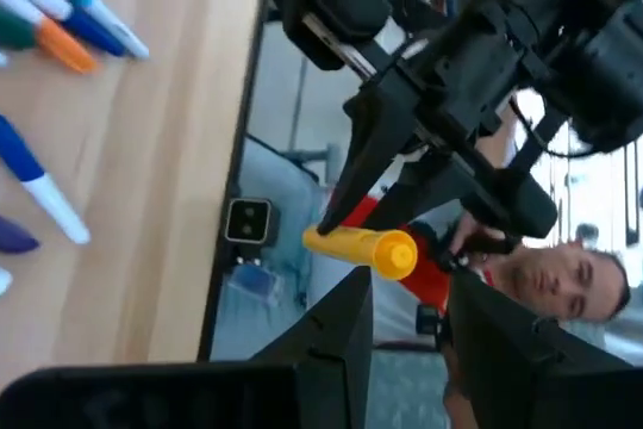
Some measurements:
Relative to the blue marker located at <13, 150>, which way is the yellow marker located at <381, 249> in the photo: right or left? right
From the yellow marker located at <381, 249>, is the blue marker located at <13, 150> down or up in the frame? up
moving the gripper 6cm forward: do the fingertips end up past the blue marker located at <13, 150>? no
